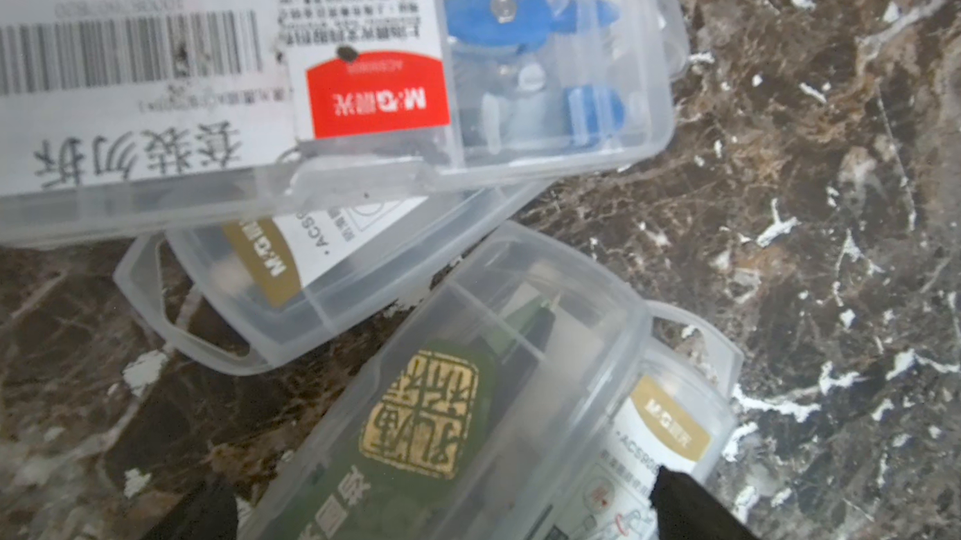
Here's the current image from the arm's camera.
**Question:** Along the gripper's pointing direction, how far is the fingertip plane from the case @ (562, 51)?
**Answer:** Approximately 3.6 cm

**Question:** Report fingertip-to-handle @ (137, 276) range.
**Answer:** Approximately 8.2 cm

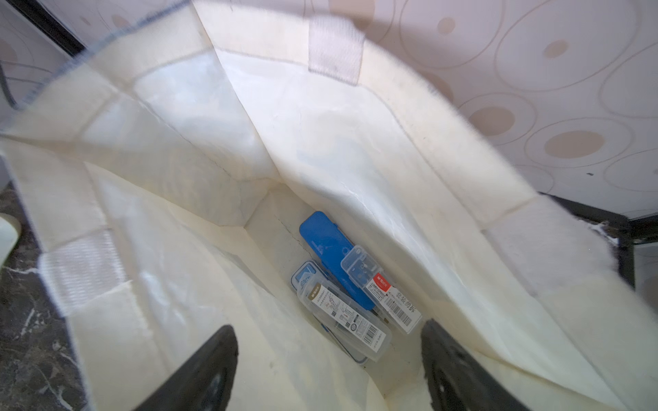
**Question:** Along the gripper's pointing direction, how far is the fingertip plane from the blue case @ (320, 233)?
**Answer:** Approximately 24.3 cm

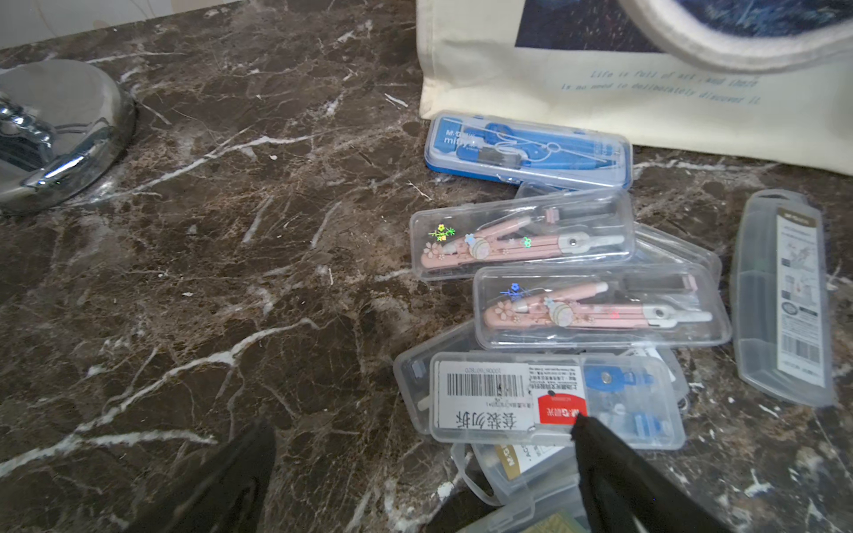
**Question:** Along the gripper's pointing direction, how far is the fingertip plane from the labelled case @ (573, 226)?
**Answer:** Approximately 11.5 cm

